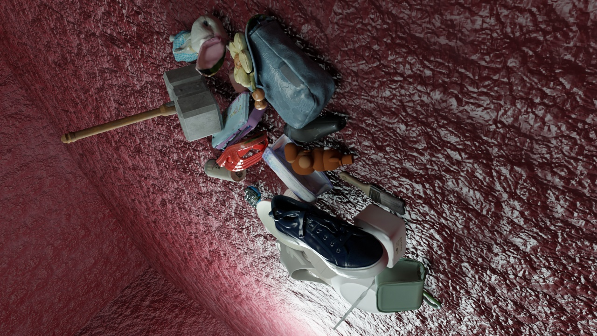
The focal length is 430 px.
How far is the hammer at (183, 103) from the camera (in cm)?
91.6
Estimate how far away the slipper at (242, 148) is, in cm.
100.2
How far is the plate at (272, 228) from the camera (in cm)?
117.4
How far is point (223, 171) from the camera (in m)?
1.160
